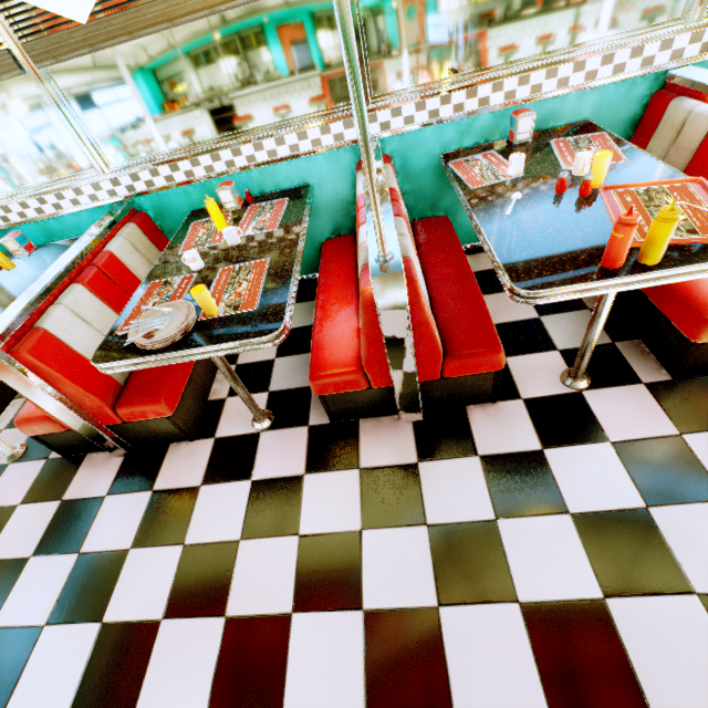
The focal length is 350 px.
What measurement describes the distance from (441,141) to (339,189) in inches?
32.4

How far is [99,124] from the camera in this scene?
2482mm

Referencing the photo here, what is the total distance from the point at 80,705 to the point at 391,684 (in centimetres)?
139

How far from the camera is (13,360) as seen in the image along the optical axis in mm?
1804

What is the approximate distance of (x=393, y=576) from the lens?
5.40ft

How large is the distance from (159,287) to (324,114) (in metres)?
1.60

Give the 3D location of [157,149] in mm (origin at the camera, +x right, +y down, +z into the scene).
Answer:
(-1443, -1500, 2602)

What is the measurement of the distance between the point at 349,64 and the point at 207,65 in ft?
6.09

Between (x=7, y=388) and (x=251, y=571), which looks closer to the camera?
(x=251, y=571)

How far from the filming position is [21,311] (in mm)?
1878

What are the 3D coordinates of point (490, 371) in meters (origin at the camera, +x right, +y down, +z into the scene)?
(0.74, 0.09, 1.92)

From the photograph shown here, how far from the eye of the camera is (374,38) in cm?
217

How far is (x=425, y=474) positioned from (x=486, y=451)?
359mm

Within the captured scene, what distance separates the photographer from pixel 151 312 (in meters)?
1.81

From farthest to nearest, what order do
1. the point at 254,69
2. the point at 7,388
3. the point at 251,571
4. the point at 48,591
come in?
1. the point at 7,388
2. the point at 254,69
3. the point at 48,591
4. the point at 251,571

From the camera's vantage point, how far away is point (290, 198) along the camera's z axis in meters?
2.62

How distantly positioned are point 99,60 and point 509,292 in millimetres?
2863

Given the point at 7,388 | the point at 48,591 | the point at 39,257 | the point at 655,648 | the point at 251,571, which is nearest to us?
the point at 655,648

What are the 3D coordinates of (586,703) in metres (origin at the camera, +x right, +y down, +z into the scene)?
(0.83, 1.24, 1.26)

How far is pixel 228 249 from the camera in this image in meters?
2.26

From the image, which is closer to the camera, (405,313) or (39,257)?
(405,313)

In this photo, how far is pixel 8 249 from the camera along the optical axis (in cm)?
290

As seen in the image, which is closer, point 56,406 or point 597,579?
point 597,579
